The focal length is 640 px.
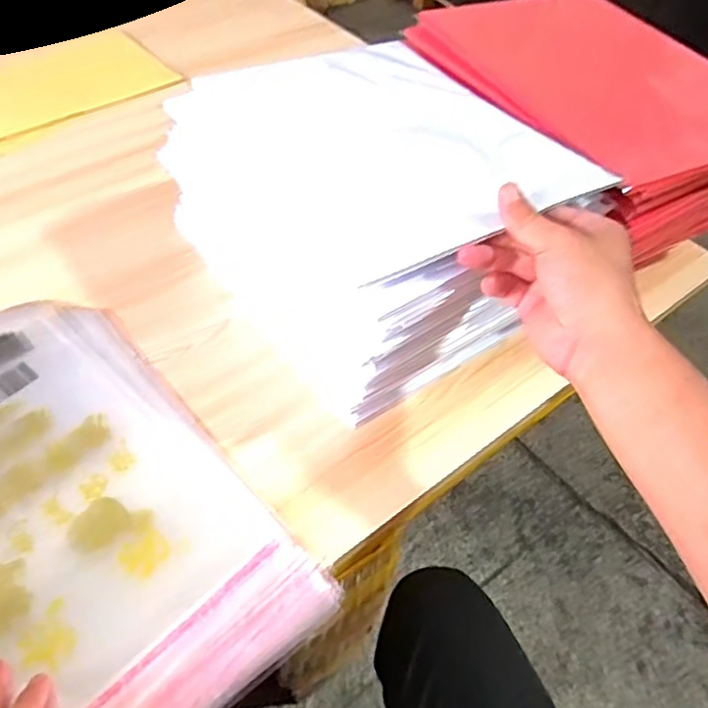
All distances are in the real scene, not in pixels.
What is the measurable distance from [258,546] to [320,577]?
0.153 ft

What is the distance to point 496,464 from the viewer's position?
56.82 inches

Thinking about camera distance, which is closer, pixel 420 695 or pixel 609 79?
pixel 420 695

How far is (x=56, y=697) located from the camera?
38.0 cm

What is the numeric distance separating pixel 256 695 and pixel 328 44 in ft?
3.429

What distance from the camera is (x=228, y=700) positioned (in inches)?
15.14

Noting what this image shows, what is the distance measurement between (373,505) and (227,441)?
12.4 centimetres

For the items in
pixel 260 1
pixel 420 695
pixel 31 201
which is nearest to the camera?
pixel 420 695

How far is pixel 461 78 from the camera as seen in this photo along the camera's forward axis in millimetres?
569

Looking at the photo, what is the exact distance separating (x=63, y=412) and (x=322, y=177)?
0.910 feet

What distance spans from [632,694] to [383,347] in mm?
1056

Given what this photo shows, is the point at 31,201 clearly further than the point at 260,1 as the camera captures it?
No

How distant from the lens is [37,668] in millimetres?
384

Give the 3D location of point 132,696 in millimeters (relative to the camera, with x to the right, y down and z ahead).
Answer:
(-129, 200, 375)

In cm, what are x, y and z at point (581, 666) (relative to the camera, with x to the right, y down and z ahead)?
(39.8, 54.5, 112.3)

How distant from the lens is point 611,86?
0.738 metres

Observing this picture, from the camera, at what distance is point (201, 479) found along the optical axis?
471 mm

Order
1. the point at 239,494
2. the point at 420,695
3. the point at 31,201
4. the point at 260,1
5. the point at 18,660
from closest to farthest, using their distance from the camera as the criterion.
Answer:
1. the point at 18,660
2. the point at 239,494
3. the point at 420,695
4. the point at 31,201
5. the point at 260,1

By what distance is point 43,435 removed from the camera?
0.482 meters

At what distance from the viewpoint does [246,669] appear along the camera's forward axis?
0.393 metres

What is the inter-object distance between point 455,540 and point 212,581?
3.017ft

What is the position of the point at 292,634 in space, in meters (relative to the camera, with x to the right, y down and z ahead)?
(-0.039, 0.178, 0.408)
